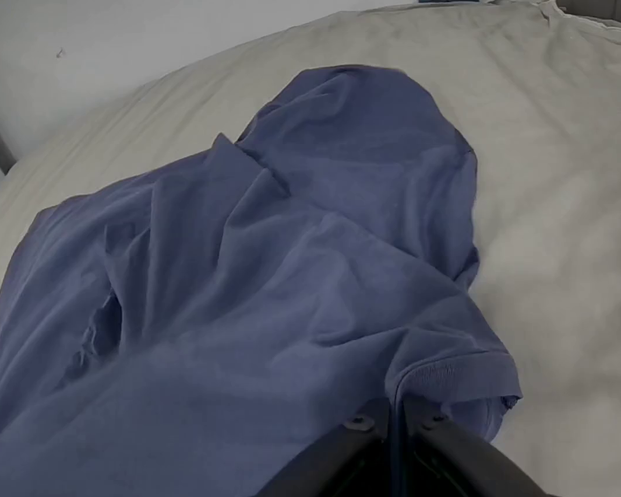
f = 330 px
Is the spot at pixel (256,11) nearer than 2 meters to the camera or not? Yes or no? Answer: yes
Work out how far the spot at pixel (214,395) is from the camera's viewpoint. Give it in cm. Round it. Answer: about 18 centimeters
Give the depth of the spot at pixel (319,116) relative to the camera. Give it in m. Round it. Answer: about 0.28 meters
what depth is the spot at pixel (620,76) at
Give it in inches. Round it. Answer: about 10 inches
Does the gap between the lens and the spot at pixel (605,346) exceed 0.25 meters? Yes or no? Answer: no
